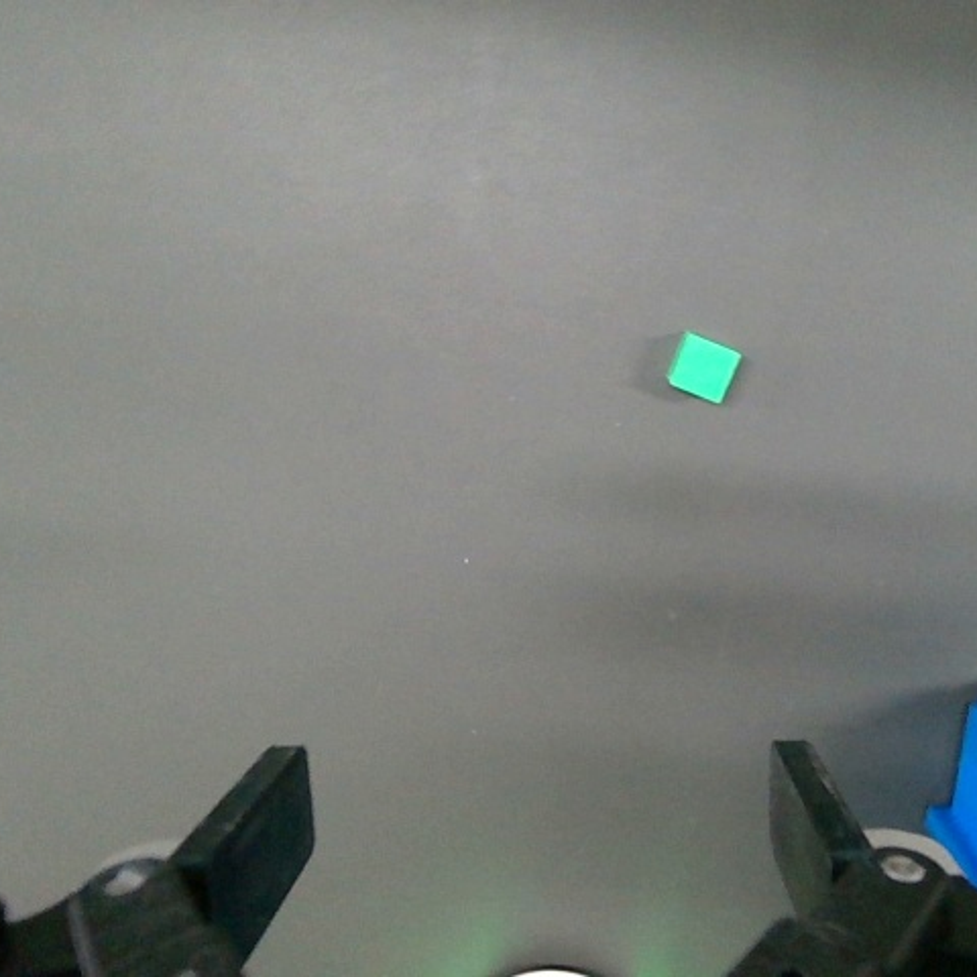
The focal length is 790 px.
To bring the fingertips to the green cube at (705, 365), the gripper must move 0.084 metres right, 0.117 metres up and 0.369 metres forward.
